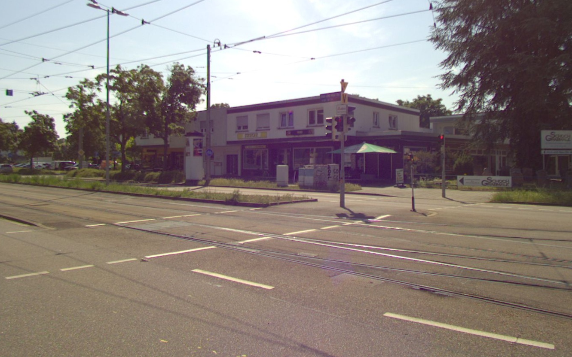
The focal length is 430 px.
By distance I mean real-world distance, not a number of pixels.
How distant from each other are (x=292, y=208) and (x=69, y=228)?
22.7 ft

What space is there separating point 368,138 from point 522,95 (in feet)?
36.6

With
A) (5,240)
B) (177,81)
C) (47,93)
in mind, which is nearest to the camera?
(5,240)

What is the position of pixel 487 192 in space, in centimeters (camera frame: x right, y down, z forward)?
(1094, 75, 2336)

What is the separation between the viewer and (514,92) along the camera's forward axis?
3159cm

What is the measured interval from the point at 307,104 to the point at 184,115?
43.6 ft

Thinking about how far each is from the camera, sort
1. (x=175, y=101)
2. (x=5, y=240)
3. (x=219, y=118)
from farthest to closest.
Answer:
(x=219, y=118) > (x=175, y=101) > (x=5, y=240)

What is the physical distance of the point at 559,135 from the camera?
28652mm

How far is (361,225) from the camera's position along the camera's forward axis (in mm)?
11190

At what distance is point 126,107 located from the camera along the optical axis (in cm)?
4664

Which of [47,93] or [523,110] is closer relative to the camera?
[47,93]

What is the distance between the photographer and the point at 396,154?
34.3 meters

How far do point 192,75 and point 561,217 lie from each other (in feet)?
109

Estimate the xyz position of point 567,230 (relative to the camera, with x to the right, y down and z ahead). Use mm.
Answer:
(6775, 1216, 10378)

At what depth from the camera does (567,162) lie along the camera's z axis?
43594 mm

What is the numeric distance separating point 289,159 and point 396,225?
3032cm

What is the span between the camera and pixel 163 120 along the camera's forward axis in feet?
149

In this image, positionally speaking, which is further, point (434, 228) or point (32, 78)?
point (32, 78)

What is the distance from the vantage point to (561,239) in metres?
9.06

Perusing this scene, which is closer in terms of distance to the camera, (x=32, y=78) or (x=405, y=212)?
(x=405, y=212)

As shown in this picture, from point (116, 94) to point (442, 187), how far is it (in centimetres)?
2904

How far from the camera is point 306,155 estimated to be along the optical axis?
1512 inches

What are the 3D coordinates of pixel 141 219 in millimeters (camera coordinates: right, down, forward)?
(-4140, 1117, 12367)
